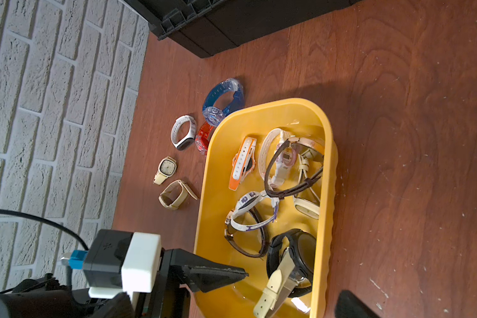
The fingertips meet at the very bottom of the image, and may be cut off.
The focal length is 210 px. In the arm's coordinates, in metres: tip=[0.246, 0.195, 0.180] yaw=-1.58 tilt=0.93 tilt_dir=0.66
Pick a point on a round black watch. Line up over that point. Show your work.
Round black watch: at (299, 247)
Spot straight below the gripper: (321, 273)
Gap right in the picture ≈ -0.029 m
Gap up in the picture ≈ 0.019 m
Picture right, in the arm's axes = (cos(yaw), sin(yaw)) = (cos(-1.58), sin(-1.58)) = (-0.009, -1.000)
Picture up, in the arm's axes = (-sin(yaw), cos(yaw)) = (1.000, -0.009)
Move = gap right * picture right + gap up * picture up = -0.029 * (-0.009, -1.000) + 0.019 * (1.000, -0.009) = (0.019, 0.029) m
Goal = tip + move = (0.246, 0.195) + (0.019, 0.029) = (0.265, 0.224) m
Length of the move = sqrt(0.019^2 + 0.029^2) = 0.035 m
Lined up before moving (within 0.02 m)? 0.035 >= 0.02, so no
